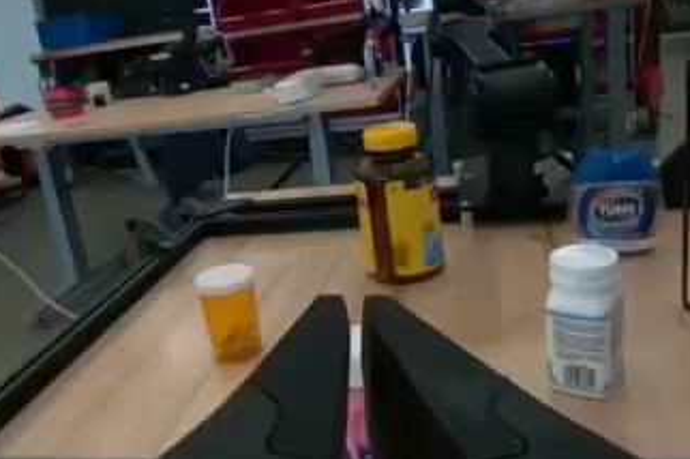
**Question:** A cursor meant for the white cap at (221, 279) was placed on the small white bottle at (583, 267) by mistake. Which direction, as seen in this photo, corrects it: right or left?
**Answer:** left

**Question:** If the camera focused exactly on the yellow cap at (393, 138), would the small white bottle at (583, 267) be blurred because it lies behind the focus or in front of the focus?
**Answer:** in front of the focus

**Question:** Cutting the photo along a vertical line between the small white bottle at (583, 267) and the yellow cap at (393, 138), which half, left or right, would the small white bottle at (583, 267) end up in?
**Answer:** right

**Question:** To touch the white cap at (221, 279) and then the yellow cap at (393, 138), should the gripper travel to the right or left?
**Answer:** right

